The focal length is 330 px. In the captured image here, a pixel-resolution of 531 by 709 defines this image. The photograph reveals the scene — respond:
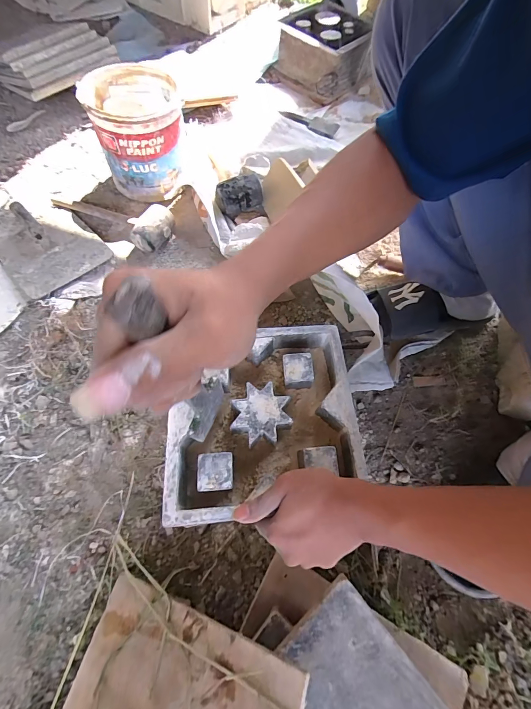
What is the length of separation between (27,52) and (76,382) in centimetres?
83.6

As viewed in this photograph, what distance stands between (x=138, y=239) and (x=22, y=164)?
0.405 m

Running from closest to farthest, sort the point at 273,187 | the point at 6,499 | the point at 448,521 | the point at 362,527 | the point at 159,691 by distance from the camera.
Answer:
the point at 448,521 → the point at 362,527 → the point at 159,691 → the point at 6,499 → the point at 273,187

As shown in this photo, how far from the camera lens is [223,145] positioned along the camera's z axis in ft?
2.674

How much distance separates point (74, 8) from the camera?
99.7cm

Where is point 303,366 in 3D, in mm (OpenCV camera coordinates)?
(51, 13, 437)

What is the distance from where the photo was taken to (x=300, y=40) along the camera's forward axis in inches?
32.88

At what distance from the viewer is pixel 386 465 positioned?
0.529 m

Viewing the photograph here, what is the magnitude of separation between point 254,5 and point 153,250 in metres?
1.130

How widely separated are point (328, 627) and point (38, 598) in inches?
13.98

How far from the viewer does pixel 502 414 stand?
0.542 metres

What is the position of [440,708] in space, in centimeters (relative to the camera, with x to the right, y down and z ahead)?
(17.7, 35.3, 36.6)

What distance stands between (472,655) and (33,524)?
1.913ft

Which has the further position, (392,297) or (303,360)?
(392,297)

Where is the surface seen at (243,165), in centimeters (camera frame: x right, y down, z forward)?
(-5.1, -45.1, 73.8)

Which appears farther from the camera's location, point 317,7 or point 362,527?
point 317,7

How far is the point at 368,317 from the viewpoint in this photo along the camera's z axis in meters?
0.474

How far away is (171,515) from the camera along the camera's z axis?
1.191 feet

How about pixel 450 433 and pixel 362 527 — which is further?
pixel 450 433

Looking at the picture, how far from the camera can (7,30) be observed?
0.980 m

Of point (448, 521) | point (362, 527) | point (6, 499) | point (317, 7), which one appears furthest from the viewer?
point (317, 7)

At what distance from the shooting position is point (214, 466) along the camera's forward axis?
0.385 meters

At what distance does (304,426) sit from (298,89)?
39.57 inches
